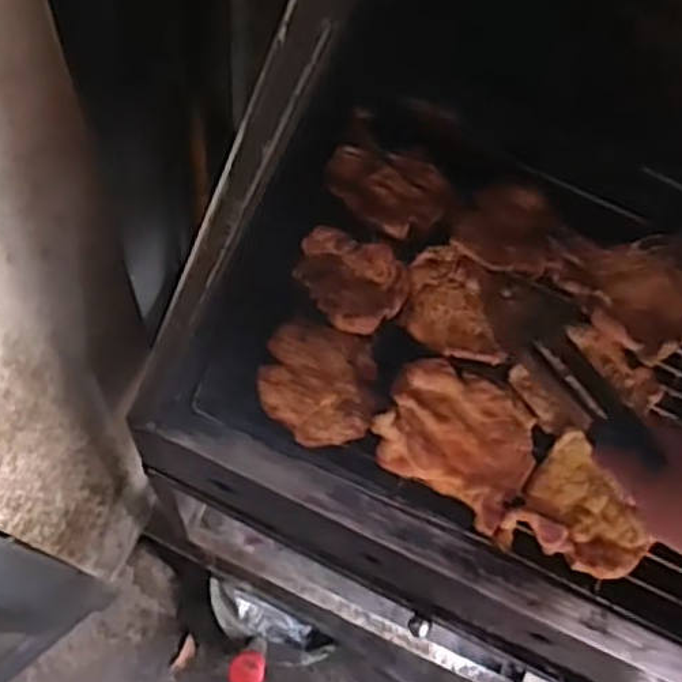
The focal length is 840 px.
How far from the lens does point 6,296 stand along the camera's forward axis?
507 millimetres

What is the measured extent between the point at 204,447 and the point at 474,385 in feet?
0.749

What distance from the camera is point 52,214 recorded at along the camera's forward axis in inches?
20.61

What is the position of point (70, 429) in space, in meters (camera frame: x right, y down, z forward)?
(-0.249, 0.083, 0.744)

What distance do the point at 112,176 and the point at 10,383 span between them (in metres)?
0.384

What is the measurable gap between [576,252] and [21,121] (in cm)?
48.2

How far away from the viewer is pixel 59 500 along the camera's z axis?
825mm

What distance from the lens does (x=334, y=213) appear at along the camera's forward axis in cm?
73.4

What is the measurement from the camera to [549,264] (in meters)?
0.748

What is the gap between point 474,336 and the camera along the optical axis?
2.355 ft

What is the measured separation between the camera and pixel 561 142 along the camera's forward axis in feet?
2.474

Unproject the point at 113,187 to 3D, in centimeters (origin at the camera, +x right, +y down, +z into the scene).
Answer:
(-24.5, -15.9, 90.4)

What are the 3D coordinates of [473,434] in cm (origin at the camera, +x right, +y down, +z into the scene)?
(10.4, 7.9, 68.2)

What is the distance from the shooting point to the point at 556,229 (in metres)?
0.755

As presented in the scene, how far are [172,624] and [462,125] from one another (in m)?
1.025

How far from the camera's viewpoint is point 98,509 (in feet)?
3.240

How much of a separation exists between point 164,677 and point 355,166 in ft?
3.407
